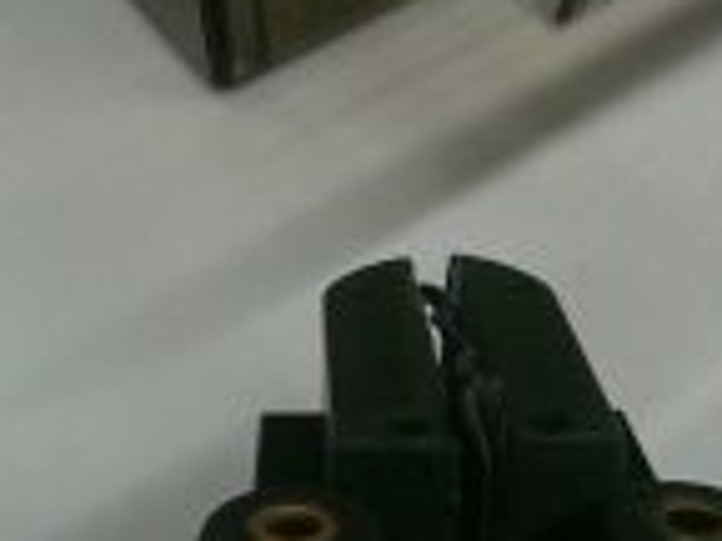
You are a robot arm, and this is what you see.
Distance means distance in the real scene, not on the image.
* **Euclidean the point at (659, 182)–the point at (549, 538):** 12.9 centimeters
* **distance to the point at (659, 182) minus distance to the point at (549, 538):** 11.7 centimeters
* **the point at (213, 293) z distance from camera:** 18.1 centimeters
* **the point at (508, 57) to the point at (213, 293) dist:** 7.6 centimeters
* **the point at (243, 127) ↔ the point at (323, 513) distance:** 13.7 centimeters
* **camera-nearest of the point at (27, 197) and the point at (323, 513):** the point at (323, 513)
